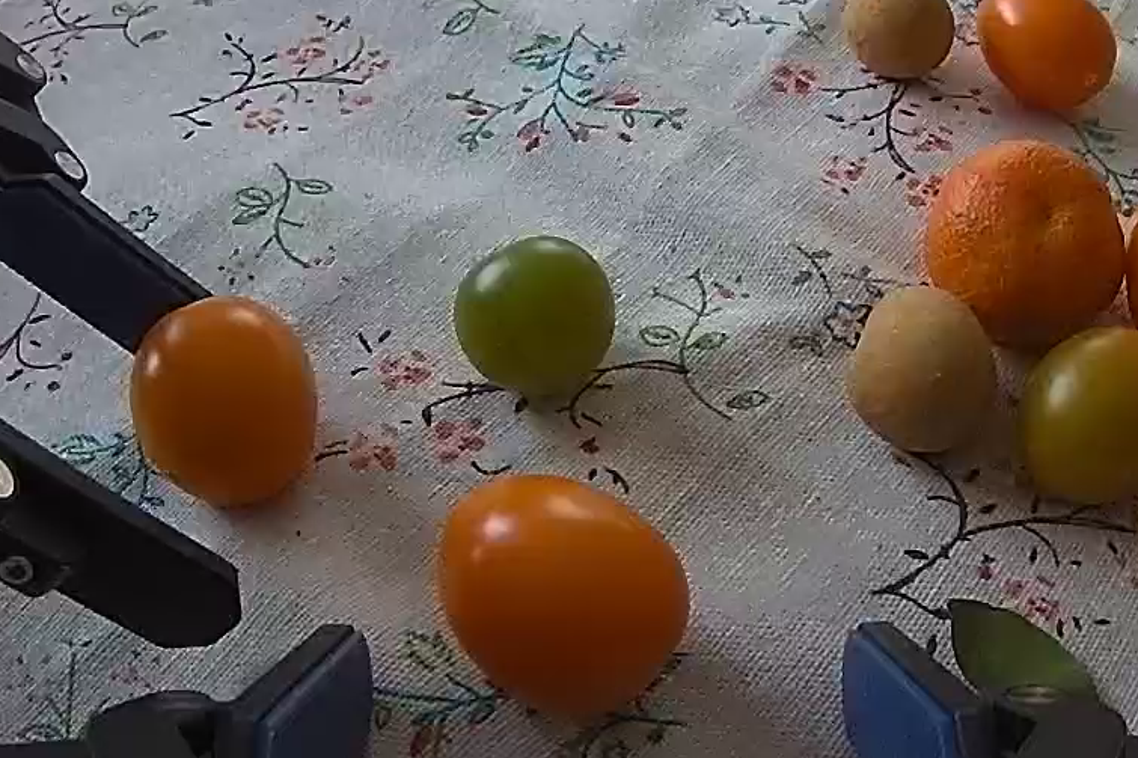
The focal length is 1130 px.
Q: Plotting raw top-origin pixel (x, y) centers on a standard y-up chart, which point sits nearer the chart's bottom, the orange tomato at pixel <561, 591> or the green tomato at pixel <534, 314>?
A: the green tomato
Q: If y increases upward from the bottom of the image, is the y of the green tomato at pixel <534, 314> minus the y of the orange tomato at pixel <561, 591> negative or positive?
A: positive
